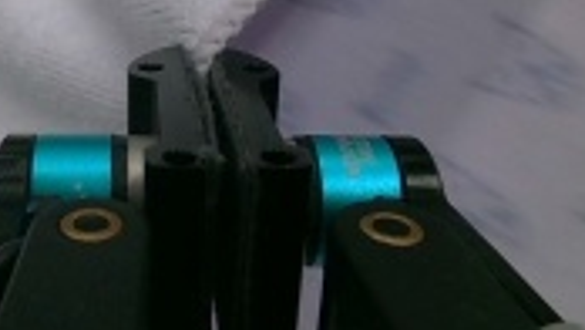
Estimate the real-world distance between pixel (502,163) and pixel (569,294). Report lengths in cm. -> Around 3.5 cm, point to point.
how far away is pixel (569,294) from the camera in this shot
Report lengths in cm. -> I'd say 19.6 cm.
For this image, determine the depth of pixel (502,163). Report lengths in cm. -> Pixel (502,163) sits about 20.9 cm away.
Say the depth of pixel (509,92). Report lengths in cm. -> Roughly 21.9 cm.
